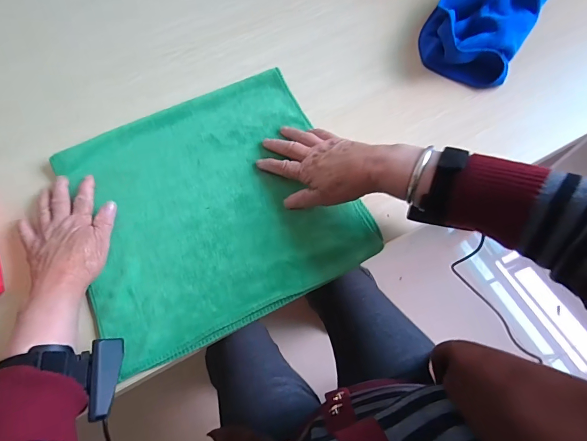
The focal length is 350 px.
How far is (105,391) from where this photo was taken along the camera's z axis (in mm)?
324

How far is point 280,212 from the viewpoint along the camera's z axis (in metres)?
0.426

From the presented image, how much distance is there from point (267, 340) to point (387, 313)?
22.5 cm

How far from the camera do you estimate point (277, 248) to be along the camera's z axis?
409 millimetres

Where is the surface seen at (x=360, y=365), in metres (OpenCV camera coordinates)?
(0.107, 0.232, 0.566)

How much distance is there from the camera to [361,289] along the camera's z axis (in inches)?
25.00

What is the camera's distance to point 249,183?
44.5 centimetres

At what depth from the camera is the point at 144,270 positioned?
406mm

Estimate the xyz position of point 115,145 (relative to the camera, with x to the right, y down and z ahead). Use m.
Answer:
(-0.239, -0.100, 0.473)

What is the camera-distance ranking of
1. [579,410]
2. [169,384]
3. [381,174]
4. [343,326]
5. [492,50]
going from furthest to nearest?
[169,384], [343,326], [492,50], [381,174], [579,410]

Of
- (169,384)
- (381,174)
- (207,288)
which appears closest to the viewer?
(381,174)

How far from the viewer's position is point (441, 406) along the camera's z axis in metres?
0.240

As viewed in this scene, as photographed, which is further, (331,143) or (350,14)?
(350,14)

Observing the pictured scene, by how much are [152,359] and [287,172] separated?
253 mm

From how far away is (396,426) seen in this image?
247 mm

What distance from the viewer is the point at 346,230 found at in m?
0.411

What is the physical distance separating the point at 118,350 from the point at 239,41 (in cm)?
49.5

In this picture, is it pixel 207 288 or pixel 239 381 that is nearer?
pixel 207 288

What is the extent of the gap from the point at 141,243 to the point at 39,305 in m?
0.118

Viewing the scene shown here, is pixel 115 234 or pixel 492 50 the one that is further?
pixel 492 50

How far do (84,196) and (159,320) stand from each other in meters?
0.186

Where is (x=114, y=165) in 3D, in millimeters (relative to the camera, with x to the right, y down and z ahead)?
(-234, -72, 461)

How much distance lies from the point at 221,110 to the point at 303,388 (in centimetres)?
45.9
